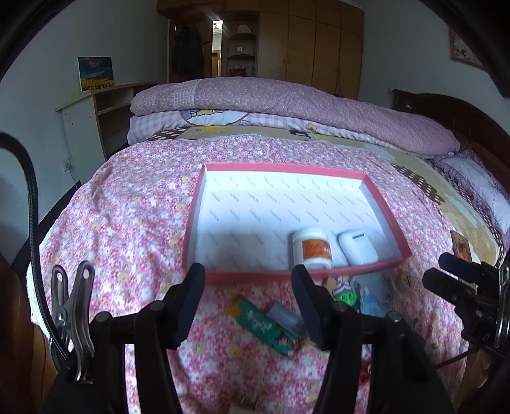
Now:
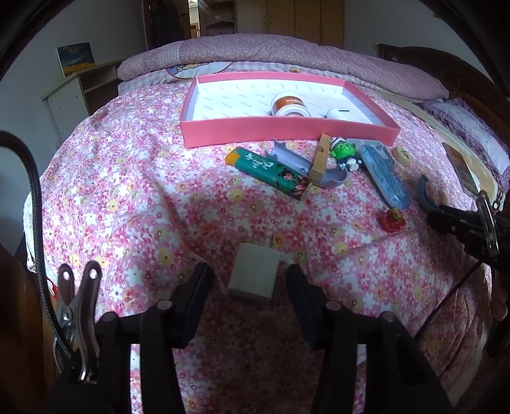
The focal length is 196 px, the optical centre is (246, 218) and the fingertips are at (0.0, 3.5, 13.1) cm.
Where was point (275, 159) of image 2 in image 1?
[274, 316]
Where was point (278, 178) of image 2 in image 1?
[274, 342]
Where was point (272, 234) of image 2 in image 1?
[260, 388]
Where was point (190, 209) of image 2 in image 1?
[193, 358]
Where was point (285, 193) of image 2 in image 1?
[277, 352]
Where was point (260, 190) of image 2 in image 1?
[256, 348]
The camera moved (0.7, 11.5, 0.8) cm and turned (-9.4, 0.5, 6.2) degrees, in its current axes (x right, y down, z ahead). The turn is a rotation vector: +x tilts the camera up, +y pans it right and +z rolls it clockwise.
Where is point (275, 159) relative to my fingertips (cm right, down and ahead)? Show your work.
Match in image 1: (274, 316)
Lens distortion: too large to triangulate
Depth ~ 16.8 cm
Right of the camera ~ 2.6 cm
Down from the camera ~ -5.3 cm
Offset = (right, down, depth) - fingertips = (2.6, -5.3, 16.8) - (0.0, 3.5, 13.1) = (2.6, -8.8, 3.7) cm
Between the fingers? no
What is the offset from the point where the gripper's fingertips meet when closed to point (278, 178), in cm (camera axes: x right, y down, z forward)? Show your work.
Match in image 1: (274, 342)
Lens distortion: too large to triangulate
Depth ~ 15.6 cm
Right of the camera = (x - centre x) * depth / focal length = (278 - 246) * 15.6 / 196 = 2.5 cm
Down from the camera = (y - centre y) * depth / focal length = (178 - 218) * 15.6 / 196 = -3.2 cm
Offset = (right, down, depth) - fingertips = (2.5, -3.2, 15.6) - (0.0, 3.5, 13.1) = (2.5, -6.7, 2.5) cm
Between the fingers? no
